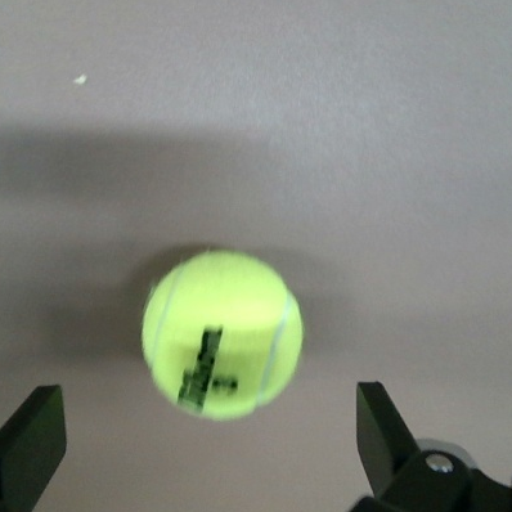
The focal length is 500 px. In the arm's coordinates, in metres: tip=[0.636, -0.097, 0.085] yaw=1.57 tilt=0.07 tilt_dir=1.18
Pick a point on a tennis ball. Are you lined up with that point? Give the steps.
Tennis ball: pixel (221, 340)
Going straight down, the gripper lands at: (210, 359)
Gap right in the picture ~ 0.005 m
Gap up in the picture ~ 0.008 m
Picture right, in the arm's axes = (cos(yaw), sin(yaw)) = (cos(1.57), sin(1.57)) = (0.001, 1.000)
Picture up, in the arm's axes = (-sin(yaw), cos(yaw)) = (-1.000, 0.001)
Move = gap right * picture right + gap up * picture up = 0.005 * (0.001, 1.000) + 0.008 * (-1.000, 0.001) = (-0.008, 0.005) m
Target = tip + move = (0.636, -0.097) + (-0.008, 0.005) = (0.628, -0.092) m
Length of the move = sqrt((-0.008)**2 + 0.005**2) = 0.009 m
Lined up (within 0.02 m)? 0.009 < 0.02, so yes
